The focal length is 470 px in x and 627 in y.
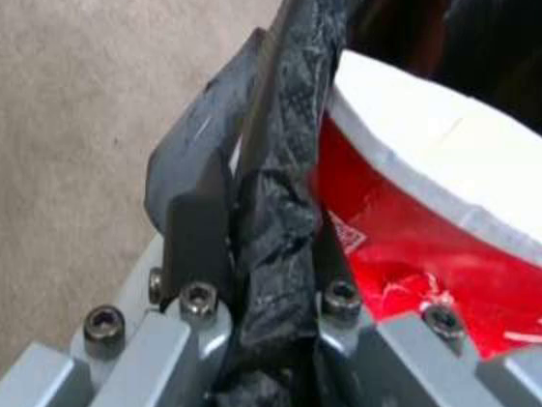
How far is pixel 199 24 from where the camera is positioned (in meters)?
1.003

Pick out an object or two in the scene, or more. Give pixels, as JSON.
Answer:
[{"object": "bunched black liner", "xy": [273, 130]}, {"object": "crushed red-white paper cup", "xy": [496, 226]}]

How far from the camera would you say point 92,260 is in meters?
0.584

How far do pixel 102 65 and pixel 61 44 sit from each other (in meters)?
0.073

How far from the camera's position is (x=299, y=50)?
12.4 cm

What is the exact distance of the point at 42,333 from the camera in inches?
19.67

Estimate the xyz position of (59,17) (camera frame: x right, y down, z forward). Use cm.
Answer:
(-33.3, -22.1, 69.5)

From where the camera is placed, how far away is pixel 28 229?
0.531 m

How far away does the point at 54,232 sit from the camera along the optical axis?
1.826 feet

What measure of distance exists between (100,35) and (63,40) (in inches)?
3.13

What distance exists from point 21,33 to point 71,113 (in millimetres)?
113

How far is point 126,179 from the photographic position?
67.9cm

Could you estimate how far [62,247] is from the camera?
55.8 centimetres

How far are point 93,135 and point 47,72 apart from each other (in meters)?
0.095

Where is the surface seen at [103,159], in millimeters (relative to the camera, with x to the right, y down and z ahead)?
(-245, -49, 661)
